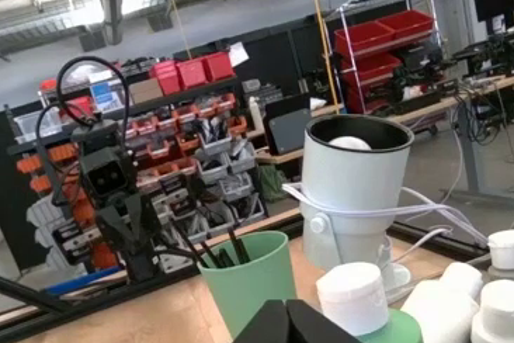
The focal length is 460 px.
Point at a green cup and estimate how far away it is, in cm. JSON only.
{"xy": [256, 281], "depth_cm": 38.9}
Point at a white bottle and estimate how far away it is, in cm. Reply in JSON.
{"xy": [440, 302], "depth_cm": 30.2}
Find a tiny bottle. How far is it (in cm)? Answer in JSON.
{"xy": [503, 335], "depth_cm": 26.8}
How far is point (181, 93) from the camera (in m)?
2.161
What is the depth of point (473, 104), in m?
2.827
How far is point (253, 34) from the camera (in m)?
4.712
